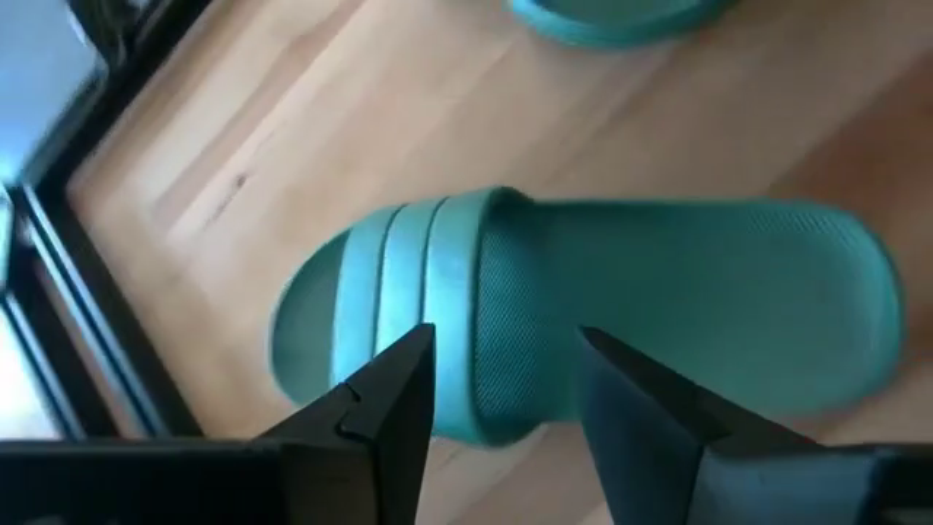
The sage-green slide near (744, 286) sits 11.5 cm from the gripper's fingertips.
